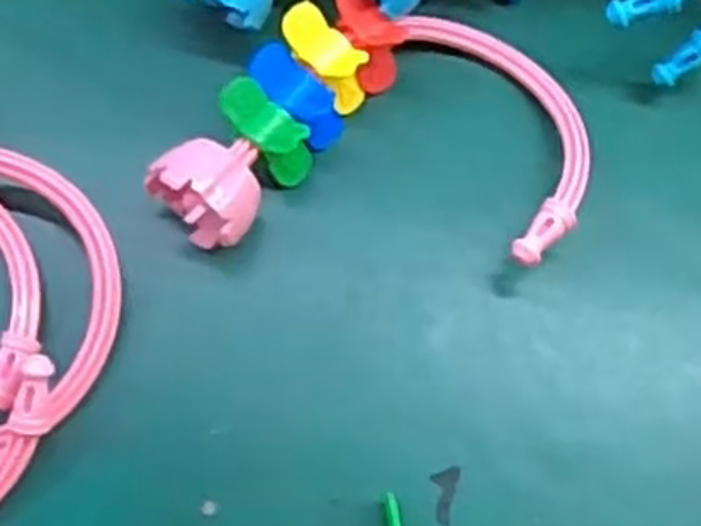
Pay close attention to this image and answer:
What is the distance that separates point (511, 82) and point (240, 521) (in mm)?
239

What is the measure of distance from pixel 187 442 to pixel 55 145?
0.156 meters

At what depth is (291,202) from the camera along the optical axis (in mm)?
524

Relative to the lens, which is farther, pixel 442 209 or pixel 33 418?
pixel 442 209

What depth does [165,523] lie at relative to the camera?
47.5cm

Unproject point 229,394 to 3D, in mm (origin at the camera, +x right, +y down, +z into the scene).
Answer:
(-53, 58, 499)

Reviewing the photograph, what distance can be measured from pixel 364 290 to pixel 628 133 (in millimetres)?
153

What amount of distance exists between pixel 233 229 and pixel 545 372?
6.10 inches

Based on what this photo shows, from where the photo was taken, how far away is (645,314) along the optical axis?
52.4cm

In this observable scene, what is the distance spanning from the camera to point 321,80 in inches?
19.94

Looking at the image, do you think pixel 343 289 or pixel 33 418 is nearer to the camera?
pixel 33 418

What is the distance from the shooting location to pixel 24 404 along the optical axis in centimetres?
46.1

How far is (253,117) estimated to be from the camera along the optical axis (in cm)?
49.1

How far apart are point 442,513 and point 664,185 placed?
0.193 metres

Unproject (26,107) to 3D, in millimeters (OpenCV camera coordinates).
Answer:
(-153, -74, 536)

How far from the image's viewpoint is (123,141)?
53.8cm

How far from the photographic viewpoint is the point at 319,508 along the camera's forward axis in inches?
18.96

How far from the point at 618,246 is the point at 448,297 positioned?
88 mm

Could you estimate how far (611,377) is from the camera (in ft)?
1.677

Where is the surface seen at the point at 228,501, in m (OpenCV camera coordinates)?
(-0.052, 0.101, 0.481)

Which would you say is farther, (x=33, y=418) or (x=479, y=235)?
(x=479, y=235)
